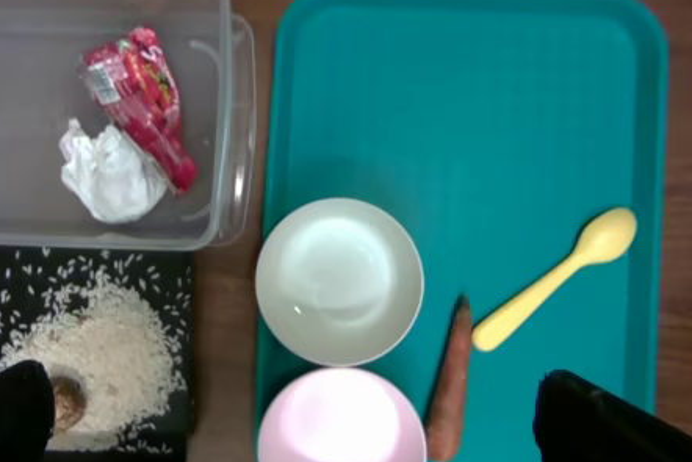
> In the real world, how wide is the bowl located at (337, 267)?
Around 12.7 cm, I'd say.
> Could you work out the distance between the bowl located at (337, 267) and the carrot located at (445, 418)?
Estimated: 14.0 cm.
> Guess how far the carrot is from the lens.
About 38.3 cm.
